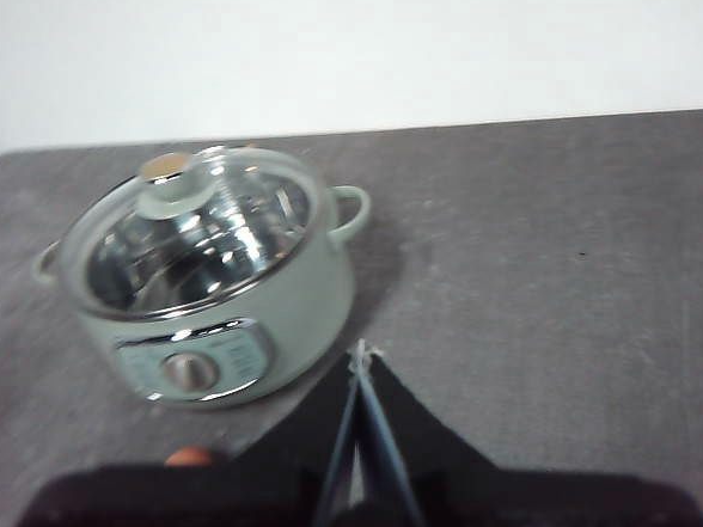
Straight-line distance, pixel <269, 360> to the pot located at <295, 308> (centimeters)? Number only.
4.5
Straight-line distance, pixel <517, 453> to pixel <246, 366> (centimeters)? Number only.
21.4
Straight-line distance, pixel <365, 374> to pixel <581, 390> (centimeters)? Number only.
36.8
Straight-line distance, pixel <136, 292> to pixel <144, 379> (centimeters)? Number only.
13.1
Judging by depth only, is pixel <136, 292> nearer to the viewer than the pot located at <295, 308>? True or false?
False.
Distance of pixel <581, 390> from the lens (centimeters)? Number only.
42.7
